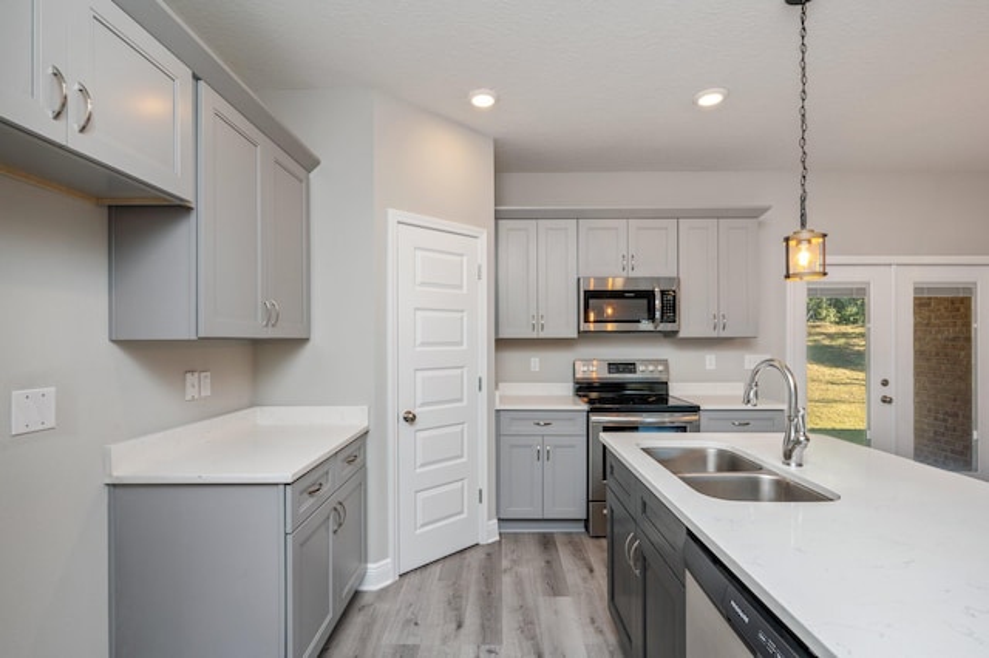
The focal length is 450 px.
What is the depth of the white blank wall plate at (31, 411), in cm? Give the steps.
Edges: (34, 388), (34, 432)
Actual span ≈ 12.7 cm
Apparent span = 432 − 388 = 44 px
Distance from the camera = focal length × actual span / apparent span = 450 × 12.7 / 44 = 129.9 cm
